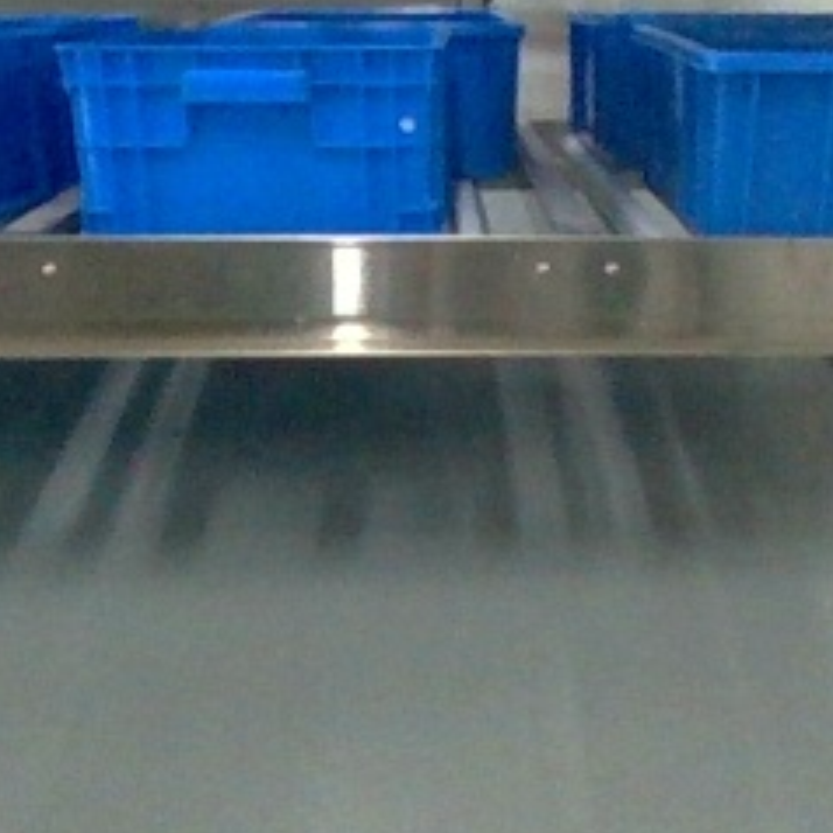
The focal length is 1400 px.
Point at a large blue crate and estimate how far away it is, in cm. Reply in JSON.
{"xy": [236, 127], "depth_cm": 116.8}
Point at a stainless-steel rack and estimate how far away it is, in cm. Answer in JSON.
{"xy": [561, 260], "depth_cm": 116.2}
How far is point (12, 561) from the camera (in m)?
1.44
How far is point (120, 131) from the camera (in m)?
1.17
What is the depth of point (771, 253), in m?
1.17
